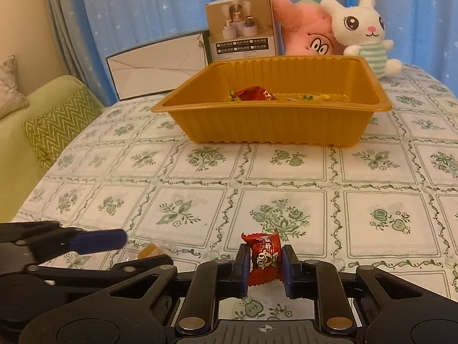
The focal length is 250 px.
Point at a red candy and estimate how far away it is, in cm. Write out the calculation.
Location: (265, 245)
Opposite edges: (260, 233), (267, 282)
Size in pixels = sqrt((267 - 260)^2 + (282 - 233)^2) = 49 px
Actual size ≈ 2.9 cm
Depth = focal length * actual size / size in pixels = 250 * 2.9 / 49 = 14.8 cm
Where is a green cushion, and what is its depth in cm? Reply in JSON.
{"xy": [57, 134], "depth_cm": 84.3}
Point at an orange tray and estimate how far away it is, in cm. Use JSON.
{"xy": [201, 107], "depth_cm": 25.7}
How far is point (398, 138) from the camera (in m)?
0.289
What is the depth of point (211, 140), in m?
0.317
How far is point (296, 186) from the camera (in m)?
0.250
